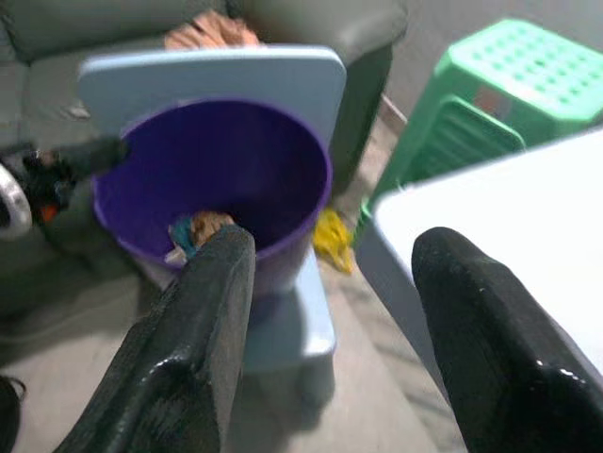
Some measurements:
Q: pixel (589, 254) or pixel (102, 117) nearer to camera
A: pixel (589, 254)
Q: Need the camera-distance difference: pixel (388, 373) minus pixel (162, 298). Use m.
A: 0.834
Q: So how far away from us is pixel (56, 19) in this picture? Use m.
A: 0.876
Q: Tell which is farther away: pixel (379, 347) or pixel (316, 100).
A: pixel (379, 347)
